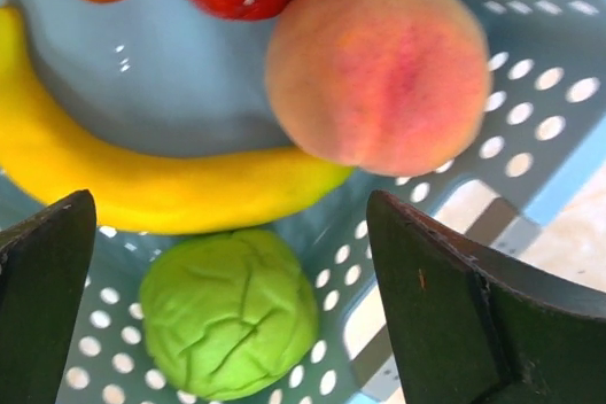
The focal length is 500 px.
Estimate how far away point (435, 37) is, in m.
0.150
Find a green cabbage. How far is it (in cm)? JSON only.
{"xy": [227, 313], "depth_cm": 17.7}
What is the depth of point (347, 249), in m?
0.218
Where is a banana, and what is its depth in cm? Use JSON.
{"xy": [124, 176], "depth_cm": 19.3}
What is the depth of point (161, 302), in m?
0.183
